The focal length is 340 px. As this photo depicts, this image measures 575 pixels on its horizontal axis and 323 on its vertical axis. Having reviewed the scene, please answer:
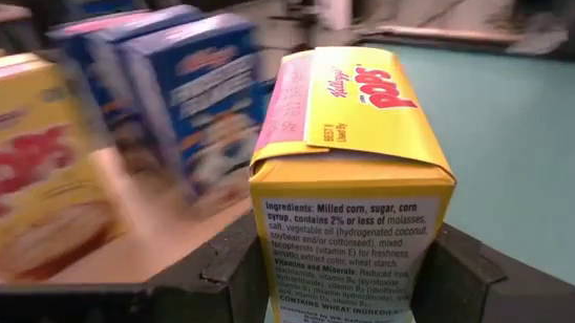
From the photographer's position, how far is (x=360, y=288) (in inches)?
3.21

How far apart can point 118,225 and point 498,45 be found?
2.154 feet

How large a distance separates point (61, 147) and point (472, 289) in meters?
0.216

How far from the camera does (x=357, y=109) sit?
0.081 m

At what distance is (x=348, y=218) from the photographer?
70 mm

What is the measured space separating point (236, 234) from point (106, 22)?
0.251 meters

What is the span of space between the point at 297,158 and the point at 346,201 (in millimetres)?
13

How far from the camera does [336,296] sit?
0.276 feet

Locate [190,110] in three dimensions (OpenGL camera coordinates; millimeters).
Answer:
(-58, 31, -206)

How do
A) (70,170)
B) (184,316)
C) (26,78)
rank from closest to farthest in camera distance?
(184,316), (26,78), (70,170)

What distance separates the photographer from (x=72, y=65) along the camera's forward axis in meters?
0.260

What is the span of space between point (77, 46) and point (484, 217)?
0.342m

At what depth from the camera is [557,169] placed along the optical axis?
1.028 ft

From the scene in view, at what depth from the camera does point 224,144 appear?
0.229 meters

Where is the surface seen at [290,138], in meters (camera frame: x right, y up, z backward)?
(0.001, 0.005, -0.074)

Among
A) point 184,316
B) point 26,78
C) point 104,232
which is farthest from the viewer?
point 104,232

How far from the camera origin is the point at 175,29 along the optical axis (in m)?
0.203

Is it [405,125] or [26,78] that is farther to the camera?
[26,78]

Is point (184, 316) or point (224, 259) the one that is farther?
point (224, 259)

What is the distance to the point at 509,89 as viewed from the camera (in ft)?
1.529

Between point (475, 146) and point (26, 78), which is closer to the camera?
point (26, 78)

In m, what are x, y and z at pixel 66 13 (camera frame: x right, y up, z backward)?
(-1.884, 1.269, -2.942)

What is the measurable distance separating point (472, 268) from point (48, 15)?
143.83 inches
